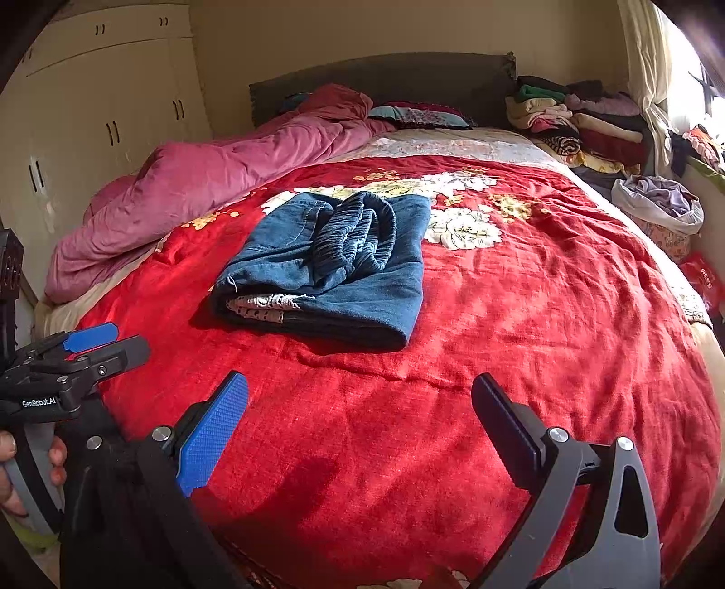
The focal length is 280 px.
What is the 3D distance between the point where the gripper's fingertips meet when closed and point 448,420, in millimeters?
70

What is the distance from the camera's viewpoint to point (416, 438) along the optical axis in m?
0.149

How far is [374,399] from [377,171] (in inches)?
21.63

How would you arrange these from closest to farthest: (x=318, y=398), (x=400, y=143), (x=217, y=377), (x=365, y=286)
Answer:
(x=318, y=398)
(x=217, y=377)
(x=365, y=286)
(x=400, y=143)

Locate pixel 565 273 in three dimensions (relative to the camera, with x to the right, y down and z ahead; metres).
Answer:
(0.211, -0.025, 0.227)

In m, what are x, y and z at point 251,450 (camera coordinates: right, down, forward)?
(-0.072, 0.101, 0.155)

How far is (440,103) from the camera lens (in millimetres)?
1537

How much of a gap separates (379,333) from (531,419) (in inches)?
5.24

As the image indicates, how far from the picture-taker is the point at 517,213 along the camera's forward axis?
34.6 cm

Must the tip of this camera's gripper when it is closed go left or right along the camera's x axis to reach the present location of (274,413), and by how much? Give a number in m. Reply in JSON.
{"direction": "left", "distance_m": 0.060}

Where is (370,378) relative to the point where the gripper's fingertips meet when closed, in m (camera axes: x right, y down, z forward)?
(0.006, 0.019, 0.056)

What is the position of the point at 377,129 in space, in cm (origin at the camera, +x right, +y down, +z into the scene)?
(10.0, -94.9, 135.8)

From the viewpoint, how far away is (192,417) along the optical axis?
7.5 cm

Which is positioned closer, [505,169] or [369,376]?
[369,376]

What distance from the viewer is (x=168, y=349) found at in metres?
0.234

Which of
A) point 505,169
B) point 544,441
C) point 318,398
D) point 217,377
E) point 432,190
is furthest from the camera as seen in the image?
point 505,169

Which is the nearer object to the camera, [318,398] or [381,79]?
[318,398]

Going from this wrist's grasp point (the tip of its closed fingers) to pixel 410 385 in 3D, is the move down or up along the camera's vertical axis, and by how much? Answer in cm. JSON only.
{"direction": "down", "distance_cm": 2.2}

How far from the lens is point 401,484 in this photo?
129 mm

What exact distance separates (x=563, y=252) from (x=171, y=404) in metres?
0.431

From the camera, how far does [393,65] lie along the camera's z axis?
1487mm

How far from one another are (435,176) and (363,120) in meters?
1.086

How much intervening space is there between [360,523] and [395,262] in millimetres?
218

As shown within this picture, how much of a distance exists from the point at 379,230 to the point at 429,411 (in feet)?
0.638

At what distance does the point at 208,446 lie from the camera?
7.3cm

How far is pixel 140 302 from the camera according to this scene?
0.986 feet

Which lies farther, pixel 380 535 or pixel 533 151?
pixel 533 151
